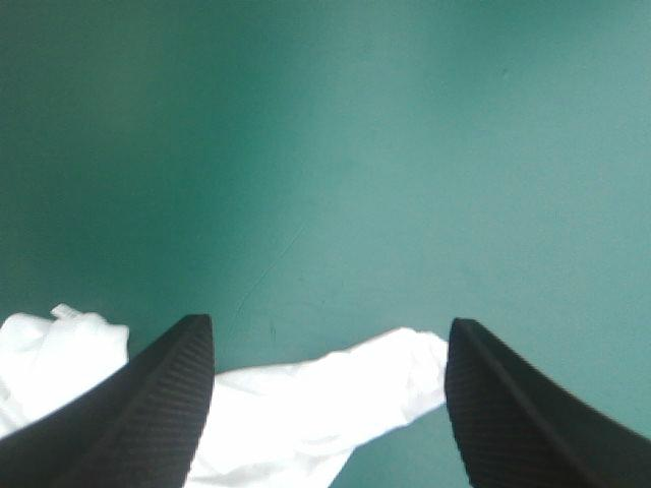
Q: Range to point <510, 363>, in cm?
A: 9.6 cm.
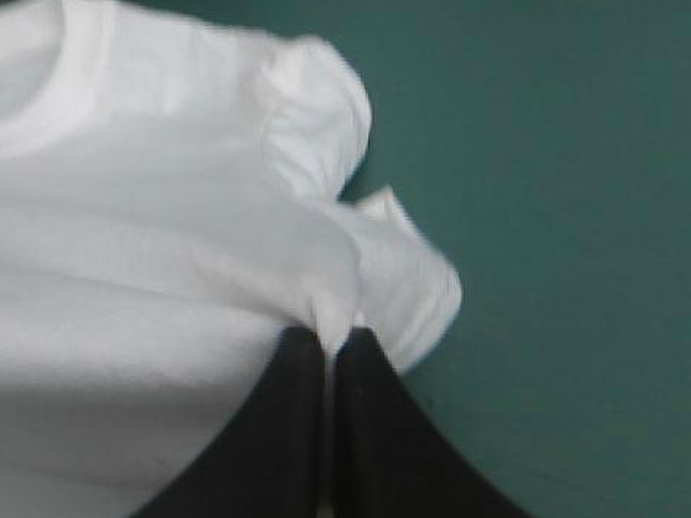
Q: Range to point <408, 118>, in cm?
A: 35.8 cm.
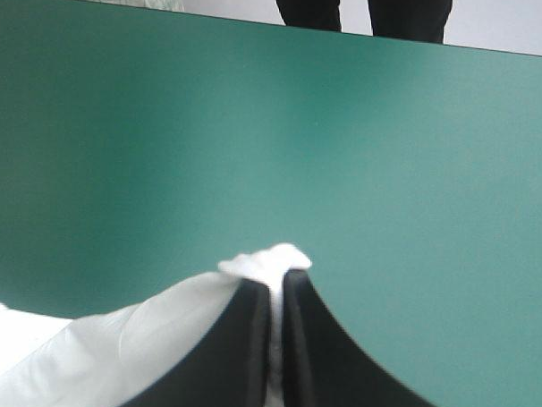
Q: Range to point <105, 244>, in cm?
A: 39.9 cm.
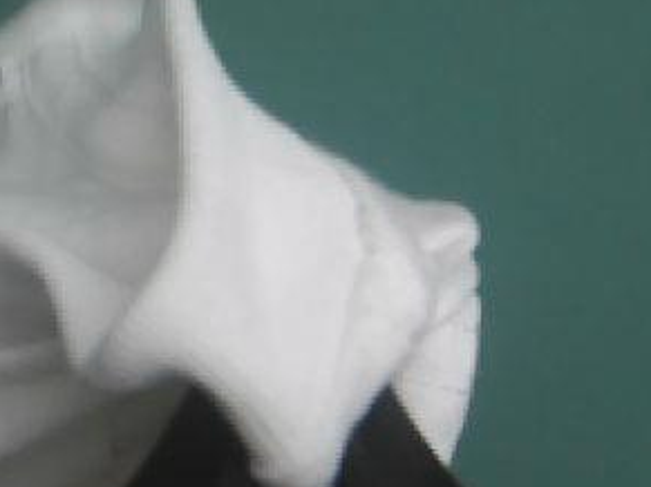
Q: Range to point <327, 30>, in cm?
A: 32.2 cm.
